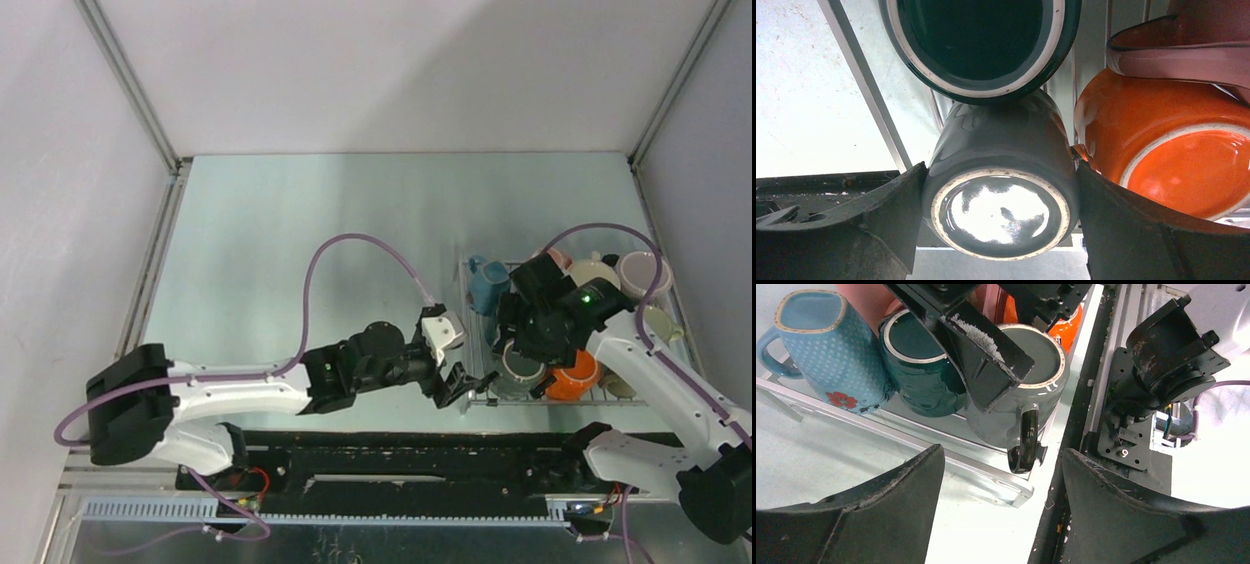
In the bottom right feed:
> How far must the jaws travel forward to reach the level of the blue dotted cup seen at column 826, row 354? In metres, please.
0.094 metres
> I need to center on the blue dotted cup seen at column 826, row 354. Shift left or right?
Left
